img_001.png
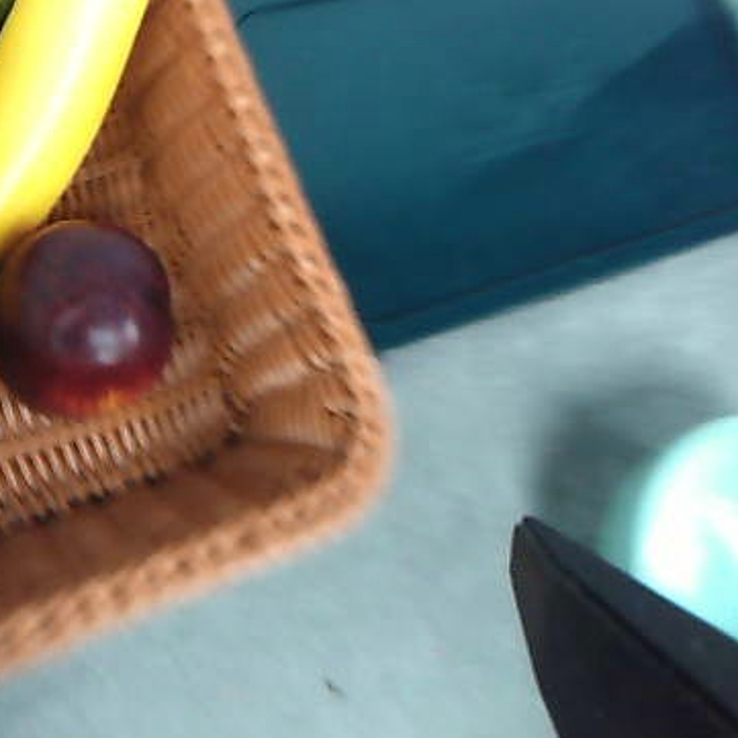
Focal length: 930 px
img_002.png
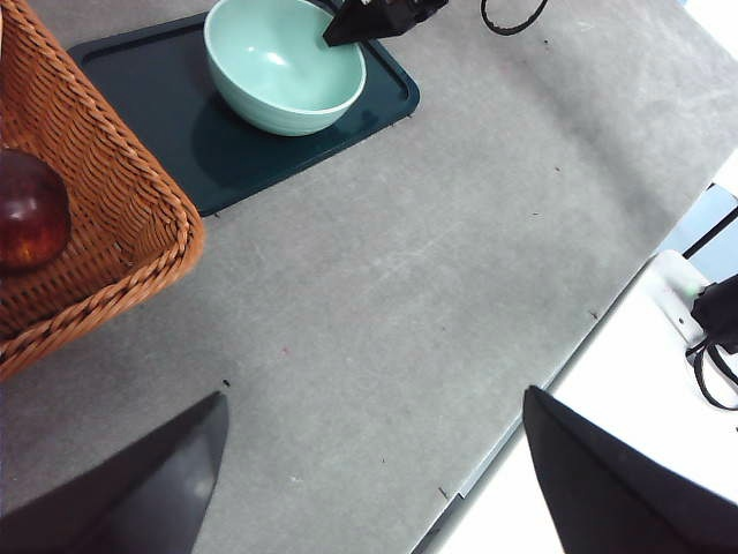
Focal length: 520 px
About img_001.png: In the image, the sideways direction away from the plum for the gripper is right.
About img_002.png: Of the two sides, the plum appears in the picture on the left.
